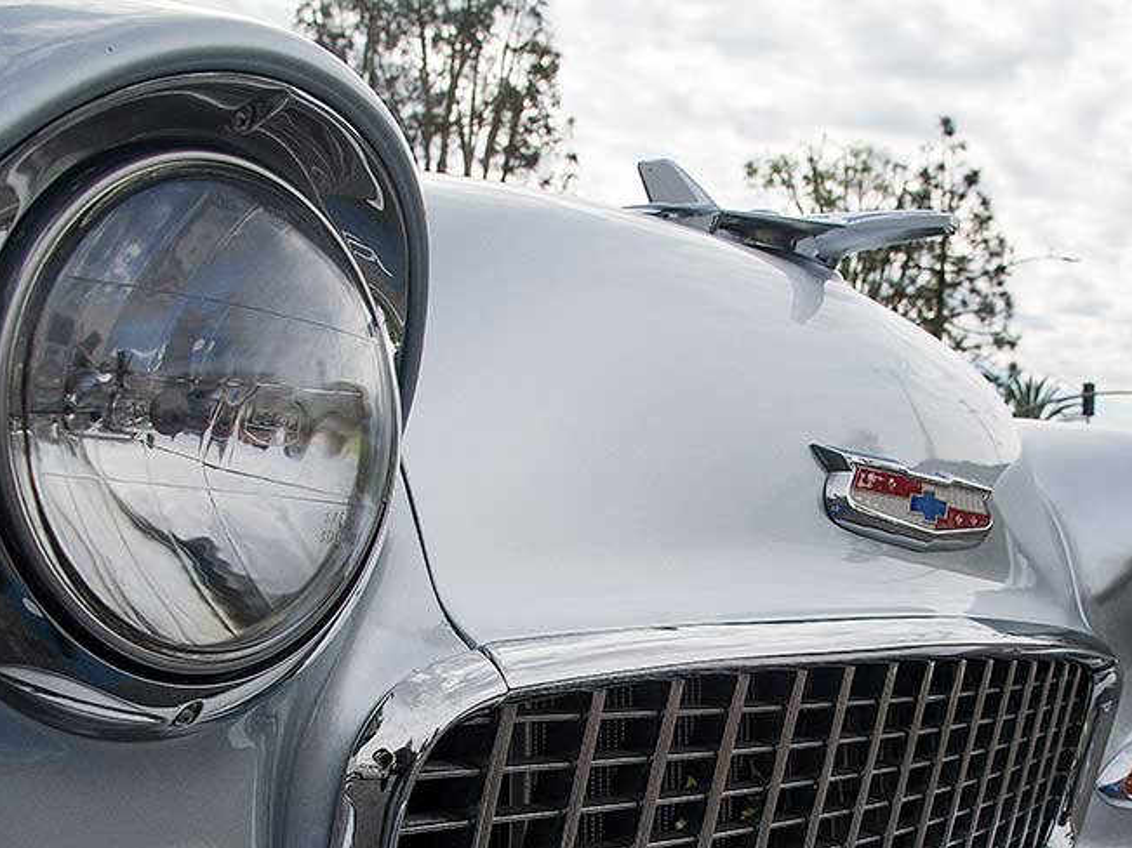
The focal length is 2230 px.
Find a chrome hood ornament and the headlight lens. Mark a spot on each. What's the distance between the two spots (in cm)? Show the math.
Chrome hood ornament: at (781, 225), depth: about 146.1 cm
Headlight lens: at (193, 414), depth: about 87.6 cm
Difference across the image: about 33.6 cm
Depth difference = 146.1 - 87.6 = 58.5 cm
Straight-line distance = sqrt(difference across the image^2 + depth difference^2) = sqrt(33.6^2 + 58.5^2) = 67.5 cm
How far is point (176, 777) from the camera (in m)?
0.91
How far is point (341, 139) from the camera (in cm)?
92.4
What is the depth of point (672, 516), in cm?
116.1
